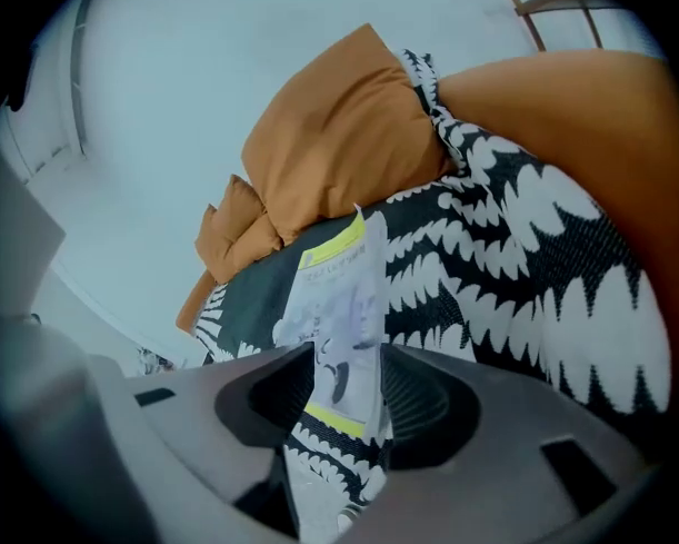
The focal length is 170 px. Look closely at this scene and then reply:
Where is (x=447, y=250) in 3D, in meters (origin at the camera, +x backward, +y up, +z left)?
(-0.155, 0.021, -0.111)

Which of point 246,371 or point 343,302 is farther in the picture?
point 343,302

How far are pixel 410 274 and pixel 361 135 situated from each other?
261 millimetres

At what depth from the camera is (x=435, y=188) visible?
0.732 feet

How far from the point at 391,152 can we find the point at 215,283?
137.7 cm

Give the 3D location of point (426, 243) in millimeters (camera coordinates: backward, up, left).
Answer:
(-178, 33, -99)

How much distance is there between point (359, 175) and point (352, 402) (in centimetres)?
34.7

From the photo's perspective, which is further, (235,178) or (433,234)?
(235,178)

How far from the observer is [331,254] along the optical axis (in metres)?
0.286

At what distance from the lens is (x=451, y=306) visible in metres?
0.130

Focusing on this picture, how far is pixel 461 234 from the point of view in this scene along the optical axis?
152mm

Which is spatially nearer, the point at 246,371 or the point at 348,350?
the point at 246,371

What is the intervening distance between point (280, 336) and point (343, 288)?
145 millimetres

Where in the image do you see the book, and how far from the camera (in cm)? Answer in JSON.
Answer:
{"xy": [339, 308], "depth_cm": 20.8}

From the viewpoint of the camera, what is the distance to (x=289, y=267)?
1.190ft

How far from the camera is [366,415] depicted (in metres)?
0.116

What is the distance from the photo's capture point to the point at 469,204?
18.0 centimetres

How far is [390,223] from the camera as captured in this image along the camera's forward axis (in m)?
0.250
